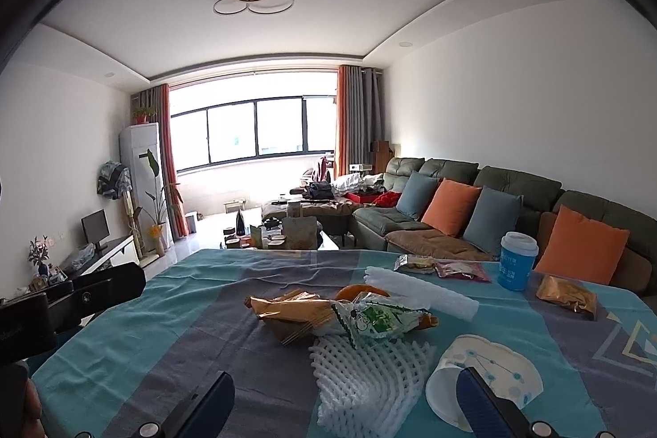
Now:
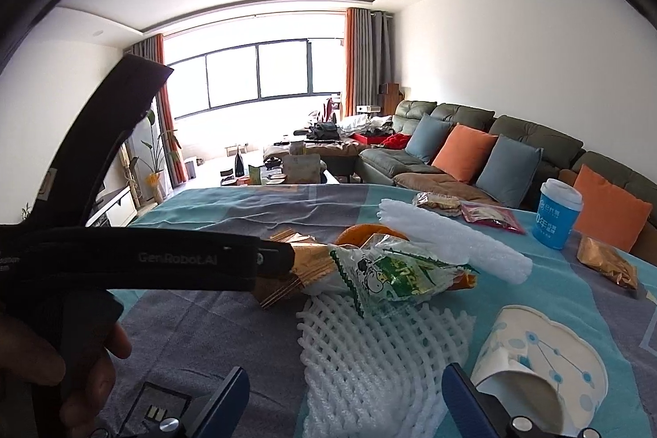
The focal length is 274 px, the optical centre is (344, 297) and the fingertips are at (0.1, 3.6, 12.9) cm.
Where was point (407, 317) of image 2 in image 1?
[386, 348]
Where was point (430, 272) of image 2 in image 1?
[399, 316]
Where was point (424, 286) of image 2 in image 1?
[395, 325]
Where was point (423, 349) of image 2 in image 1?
[396, 368]
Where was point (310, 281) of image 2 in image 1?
[318, 325]
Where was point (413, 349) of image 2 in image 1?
[390, 367]
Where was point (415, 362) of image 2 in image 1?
[391, 375]
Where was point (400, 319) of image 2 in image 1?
[381, 350]
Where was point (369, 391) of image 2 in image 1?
[360, 390]
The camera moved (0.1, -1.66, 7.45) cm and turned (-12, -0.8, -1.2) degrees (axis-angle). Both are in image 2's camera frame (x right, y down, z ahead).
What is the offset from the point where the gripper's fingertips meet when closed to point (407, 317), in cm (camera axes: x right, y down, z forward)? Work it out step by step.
Match in image 1: (386, 348)
Lens distortion: small
Corrected for the turn = (386, 348) rotated by (12, 0.8, 1.2) degrees = (389, 291)
Parallax in y = 291 - 317 = -26 px
Pixels from centre = 291 - 297 = -6 px
Depth = (focal length * move down - pixels from centre * move ahead) / parallax = (274 * (-1.66) - (-6) * 7.45) / (-26) = (-454.84 - (-44.7)) / (-26) = -410.14 / (-26) = 15.8 cm
Right of the camera = (x - centre x) * depth / focal length = (407 - 344) * 15.8 / 274 = 3.6 cm
Down from the camera = (y - centre y) * depth / focal length = (317 - 297) * 15.8 / 274 = 1.2 cm
From the fingertips = (right, down, depth) - fingertips = (3.6, 1.2, 15.8) - (0.1, 3.6, 12.9) = (3.5, -2.4, 2.9) cm
If I closed now, would that point be between the fingertips? no
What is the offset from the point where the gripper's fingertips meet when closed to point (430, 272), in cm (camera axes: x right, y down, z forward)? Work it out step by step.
Match in image 1: (399, 316)
Lens distortion: too large to triangulate
Depth by eye ≈ 15.5 cm
Right of the camera ≈ 5.0 cm
Down from the camera ≈ -1.5 cm
From the fingertips = (right, down, depth) - fingertips = (5.0, -1.5, 15.5) - (0.1, 3.6, 12.9) = (4.9, -5.1, 2.6) cm
If I closed now, would that point be between the fingertips? no
